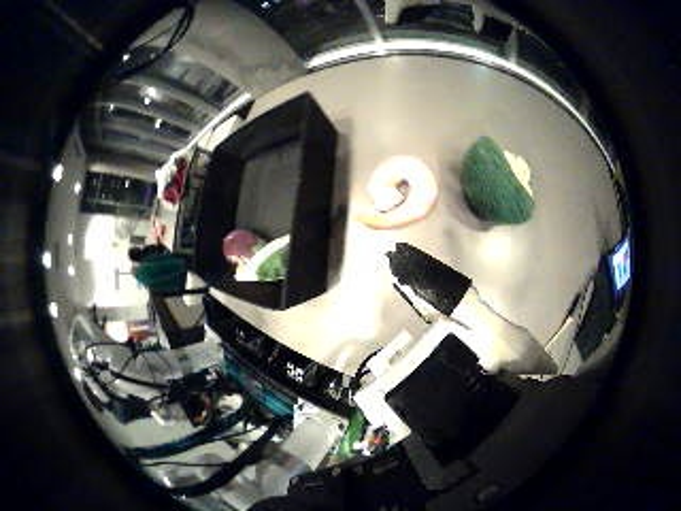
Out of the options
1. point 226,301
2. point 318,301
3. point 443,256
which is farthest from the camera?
point 226,301

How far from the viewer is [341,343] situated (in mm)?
327

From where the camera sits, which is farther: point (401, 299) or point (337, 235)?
point (337, 235)

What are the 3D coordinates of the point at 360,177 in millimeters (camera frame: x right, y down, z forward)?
(50, -159, 324)

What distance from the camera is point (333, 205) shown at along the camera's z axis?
1.143ft

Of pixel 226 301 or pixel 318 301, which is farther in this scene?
pixel 226 301

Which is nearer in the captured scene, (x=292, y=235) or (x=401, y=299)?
(x=292, y=235)

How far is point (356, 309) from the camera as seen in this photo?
0.318 meters

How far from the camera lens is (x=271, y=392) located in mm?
345

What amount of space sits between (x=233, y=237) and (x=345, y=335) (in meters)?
0.358

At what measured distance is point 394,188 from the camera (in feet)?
0.878

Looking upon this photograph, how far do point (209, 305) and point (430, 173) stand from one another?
1777mm

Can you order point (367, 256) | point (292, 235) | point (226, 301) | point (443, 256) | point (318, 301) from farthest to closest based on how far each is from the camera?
point (226, 301) > point (318, 301) > point (367, 256) > point (443, 256) > point (292, 235)

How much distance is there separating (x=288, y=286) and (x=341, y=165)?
288 millimetres

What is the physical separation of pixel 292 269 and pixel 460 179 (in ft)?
1.120

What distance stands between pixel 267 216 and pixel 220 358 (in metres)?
0.541

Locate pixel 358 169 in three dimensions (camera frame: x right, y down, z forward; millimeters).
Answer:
(47, -181, 326)

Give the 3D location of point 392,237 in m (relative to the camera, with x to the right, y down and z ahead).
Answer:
(0.105, -0.028, 0.295)

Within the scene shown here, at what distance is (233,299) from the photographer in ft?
1.633

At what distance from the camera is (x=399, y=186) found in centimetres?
29.2

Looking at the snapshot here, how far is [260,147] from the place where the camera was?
0.411 metres

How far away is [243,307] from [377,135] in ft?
2.048

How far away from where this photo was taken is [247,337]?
480 millimetres
